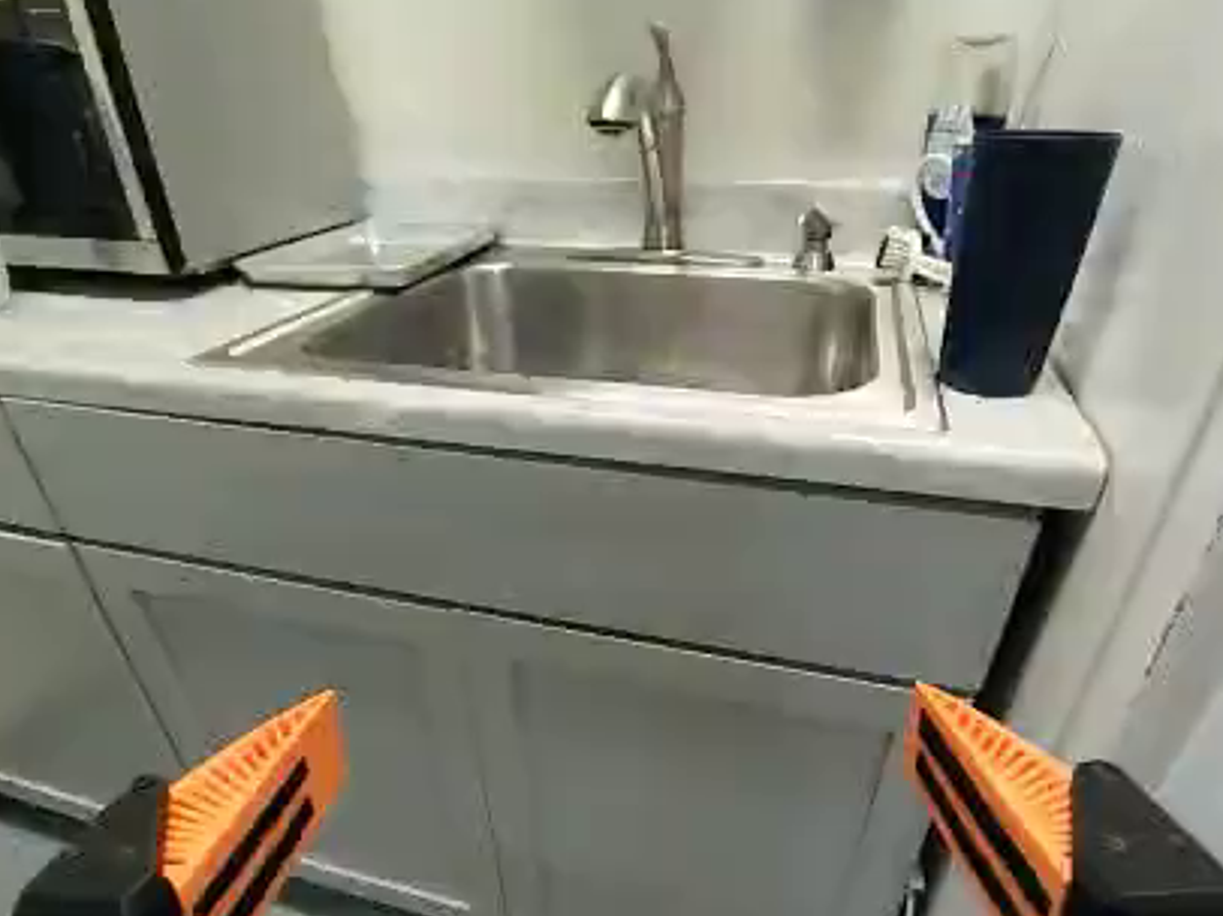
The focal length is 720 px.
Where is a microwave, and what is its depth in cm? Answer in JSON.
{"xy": [125, 109], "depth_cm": 70.6}
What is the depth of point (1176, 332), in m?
0.382
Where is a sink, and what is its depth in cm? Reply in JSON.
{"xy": [622, 332], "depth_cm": 93.5}
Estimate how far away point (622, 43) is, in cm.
90.6
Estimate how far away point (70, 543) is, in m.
0.759
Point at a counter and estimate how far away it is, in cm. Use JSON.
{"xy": [112, 341], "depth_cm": 69.6}
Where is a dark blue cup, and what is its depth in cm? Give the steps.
Position in the image: (1028, 257)
Opposite edges: (990, 395), (1051, 131)
Apparent size = sqrt((1051 - 990)**2 + (395 - 131)**2) = 271 px
True size ~ 17.1 cm
Distance = focal length * true size / apparent size = 720 * 17.1 / 271 = 45.4 cm
